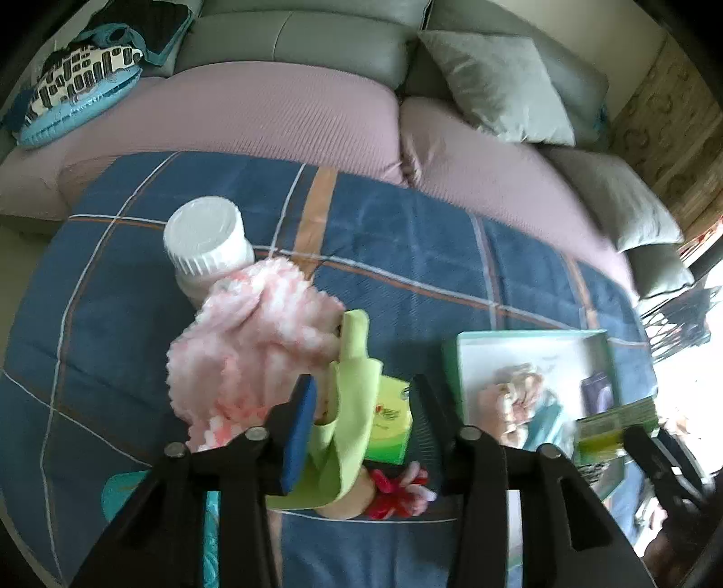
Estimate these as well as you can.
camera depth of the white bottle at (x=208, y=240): 5.3 inches
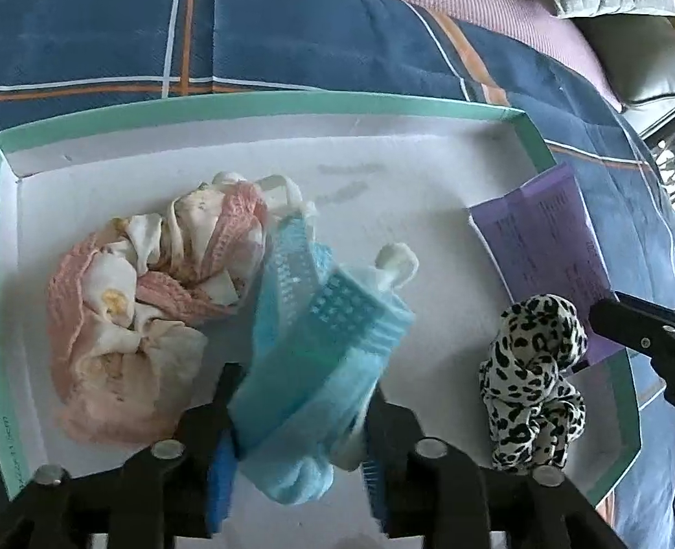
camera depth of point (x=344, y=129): 7.5 inches
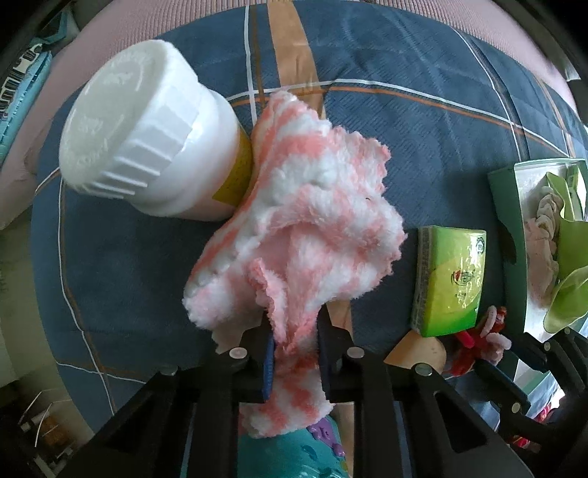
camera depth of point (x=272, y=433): 3.6 inches
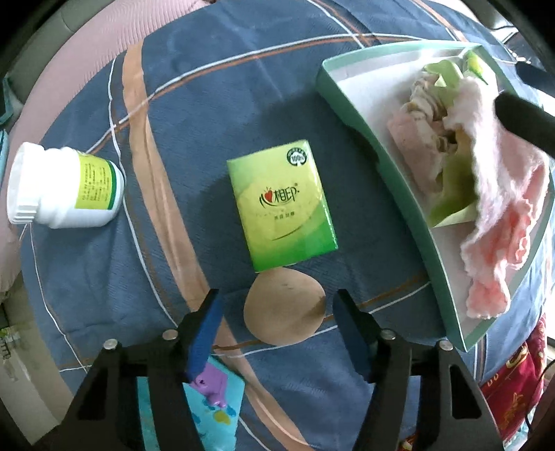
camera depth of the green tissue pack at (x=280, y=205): 4.3 inches
